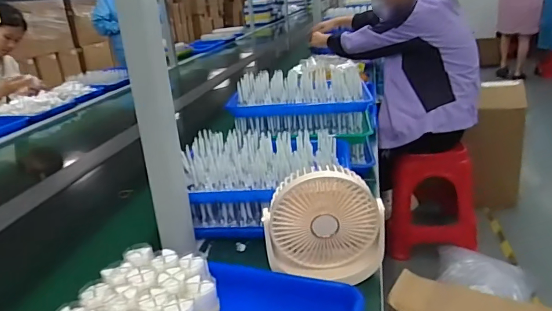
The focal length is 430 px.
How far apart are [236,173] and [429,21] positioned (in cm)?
110.5

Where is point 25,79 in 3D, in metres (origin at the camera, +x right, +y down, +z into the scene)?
(-1.090, -0.330, 1.832)

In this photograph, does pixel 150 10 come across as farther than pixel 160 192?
No

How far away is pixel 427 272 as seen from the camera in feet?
5.73

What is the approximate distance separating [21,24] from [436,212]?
75.51 inches

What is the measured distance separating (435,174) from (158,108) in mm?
1264

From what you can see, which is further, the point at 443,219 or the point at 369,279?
the point at 443,219

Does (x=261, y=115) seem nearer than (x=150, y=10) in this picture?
No

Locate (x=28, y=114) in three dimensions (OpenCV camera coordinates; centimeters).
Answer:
(-94.3, -15.6, 160.9)

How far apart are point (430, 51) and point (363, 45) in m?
0.24

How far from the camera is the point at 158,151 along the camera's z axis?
61.7 centimetres

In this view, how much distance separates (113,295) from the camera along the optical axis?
49.4 cm

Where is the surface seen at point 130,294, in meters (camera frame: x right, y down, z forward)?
(-0.167, 0.159, 0.491)

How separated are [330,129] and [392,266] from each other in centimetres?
111.5

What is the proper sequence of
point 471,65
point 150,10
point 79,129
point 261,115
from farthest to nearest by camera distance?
1. point 79,129
2. point 471,65
3. point 261,115
4. point 150,10

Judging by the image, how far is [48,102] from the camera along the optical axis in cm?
165.1

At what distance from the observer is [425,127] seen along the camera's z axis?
58.72 inches

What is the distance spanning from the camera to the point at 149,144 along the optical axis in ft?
2.00

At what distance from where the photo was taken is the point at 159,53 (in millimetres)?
574

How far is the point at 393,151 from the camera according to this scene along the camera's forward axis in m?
1.65

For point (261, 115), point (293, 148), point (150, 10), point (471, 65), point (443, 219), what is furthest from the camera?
point (443, 219)

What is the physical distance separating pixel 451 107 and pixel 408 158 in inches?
10.52

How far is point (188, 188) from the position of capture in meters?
0.72
